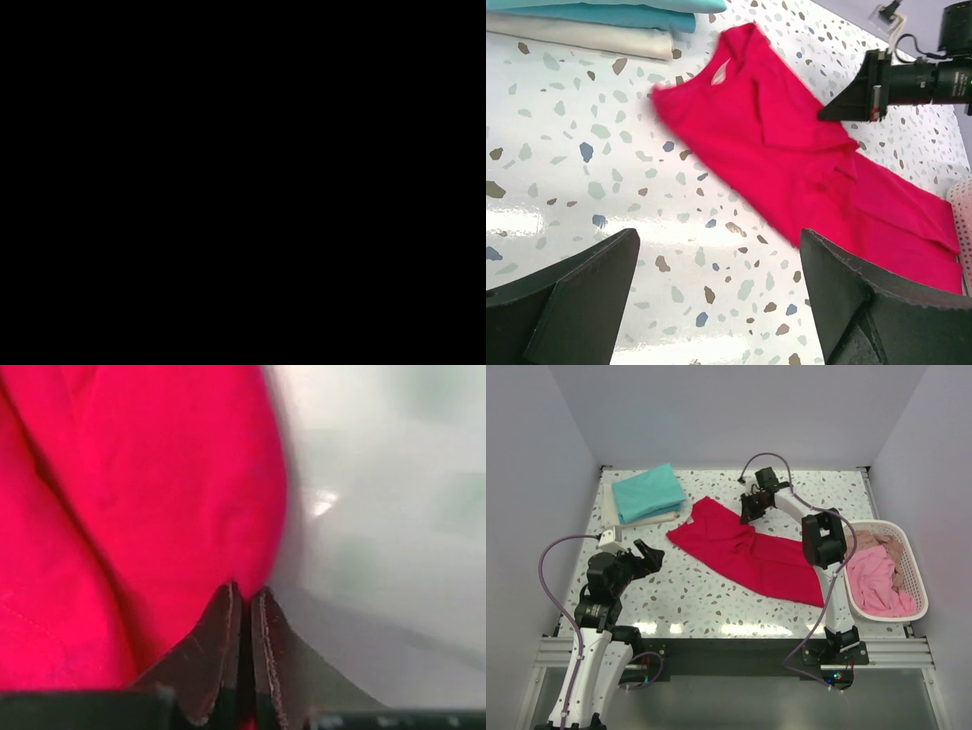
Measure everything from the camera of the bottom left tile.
The forward distance from the fingertips along the gripper's axis to the crimson-red t-shirt at pixel (44, 438) is 1.8 inches.
The lateral offset of the crimson-red t-shirt at pixel (44, 438) from the gripper fingertips is 2.4 inches to the left.
